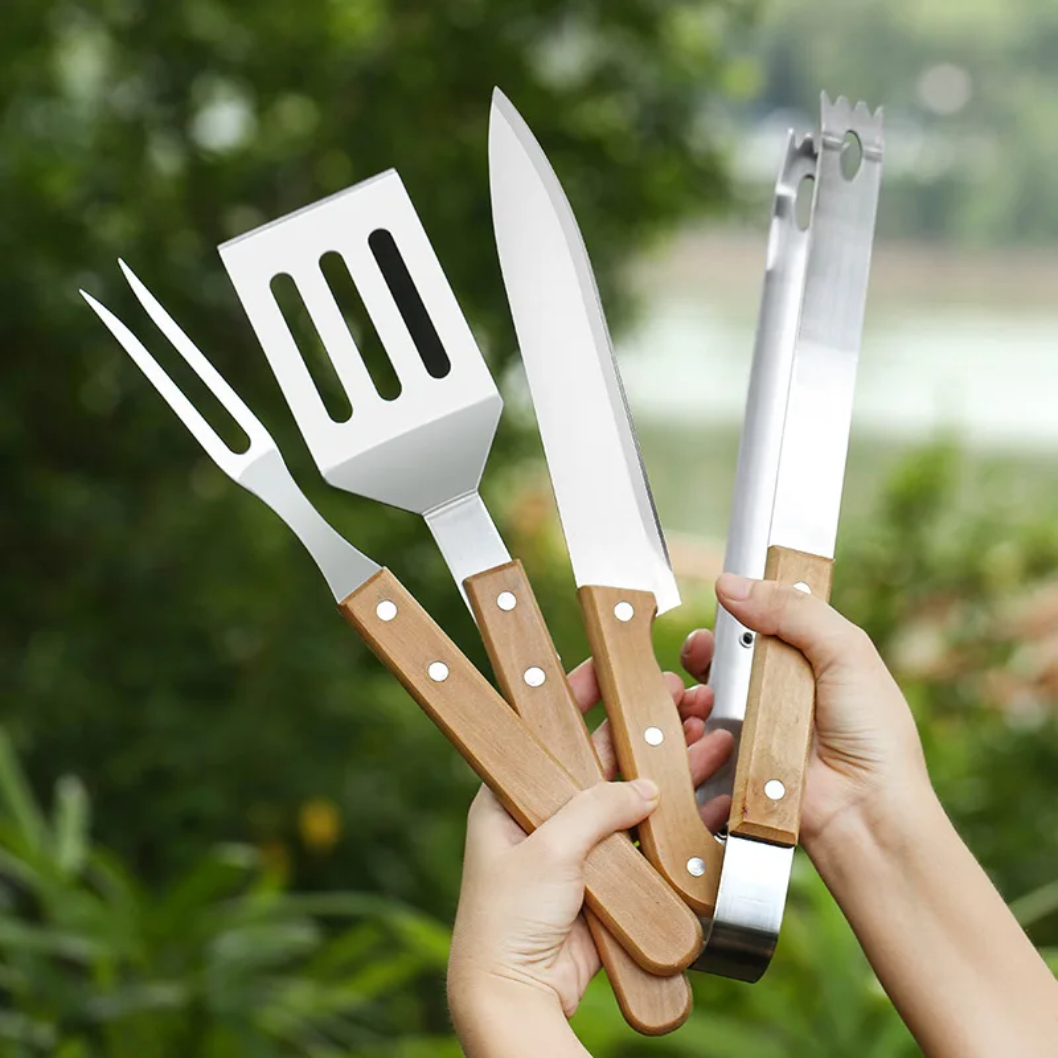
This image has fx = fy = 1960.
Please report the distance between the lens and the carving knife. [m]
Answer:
0.782 meters
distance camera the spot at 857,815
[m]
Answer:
0.768 meters
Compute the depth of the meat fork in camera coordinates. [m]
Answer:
0.745 meters
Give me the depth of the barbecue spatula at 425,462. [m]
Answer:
0.753 meters
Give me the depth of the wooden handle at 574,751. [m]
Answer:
0.756 meters
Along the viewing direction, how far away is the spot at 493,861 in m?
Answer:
0.724 meters
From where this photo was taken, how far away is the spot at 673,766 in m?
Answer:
0.760 meters
